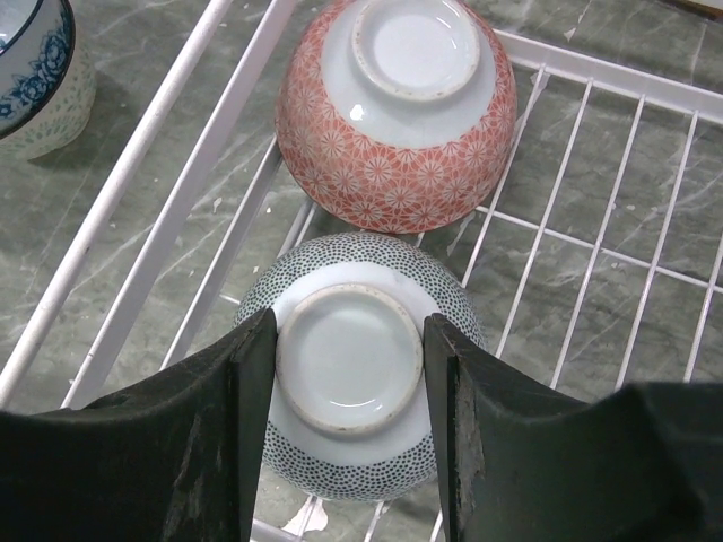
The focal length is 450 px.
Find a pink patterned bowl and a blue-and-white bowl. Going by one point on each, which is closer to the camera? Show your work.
Pink patterned bowl: at (398, 104), depth ≈ 16.3 cm
Blue-and-white bowl: at (34, 27), depth ≈ 20.1 cm
Comparison: 16.3 < 20.1
Closer: pink patterned bowl
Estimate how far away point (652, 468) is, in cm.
3.3
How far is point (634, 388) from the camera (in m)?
0.035
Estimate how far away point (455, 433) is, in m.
0.092
